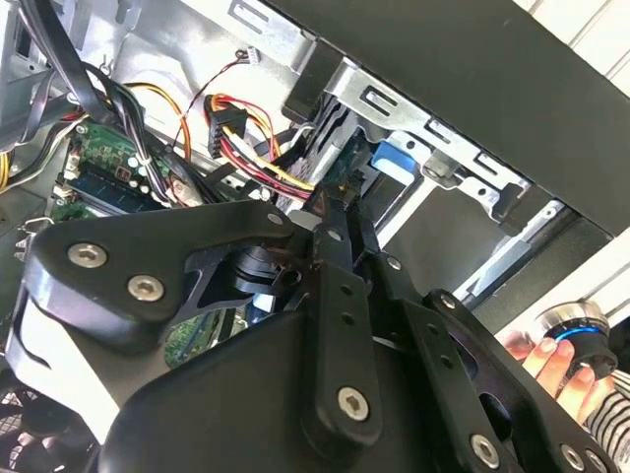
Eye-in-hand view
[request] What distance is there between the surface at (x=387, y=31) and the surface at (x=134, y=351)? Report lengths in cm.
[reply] 10.4 centimeters
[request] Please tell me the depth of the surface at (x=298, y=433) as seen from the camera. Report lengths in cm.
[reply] 6.2 centimeters
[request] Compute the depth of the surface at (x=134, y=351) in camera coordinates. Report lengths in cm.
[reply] 6.8 centimeters
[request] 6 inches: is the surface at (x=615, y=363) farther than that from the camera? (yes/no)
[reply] Yes
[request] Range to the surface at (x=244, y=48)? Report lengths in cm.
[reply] 27.3 centimeters
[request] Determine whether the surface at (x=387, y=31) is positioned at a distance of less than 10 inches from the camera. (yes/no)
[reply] Yes
